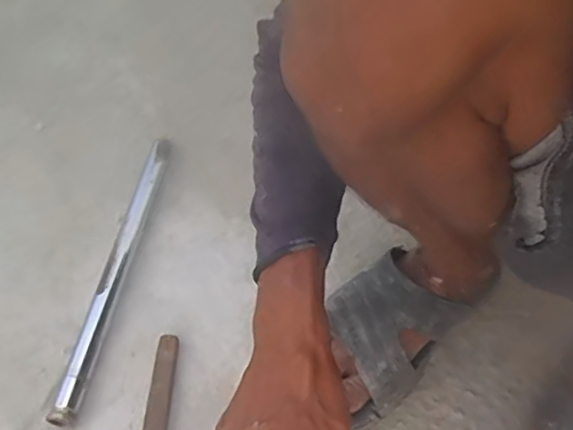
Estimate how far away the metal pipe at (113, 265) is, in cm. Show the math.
Edge pixels: (168, 141), (57, 425)
True span ≈ 32.8 cm
Apparent span = sqrt((168 - 57)^2 + (425 - 141)^2) = 305 px
Focal length ≈ 570 px
Distance = focal length * true span / apparent span = 570 * 32.8 / 305 = 61.3 cm
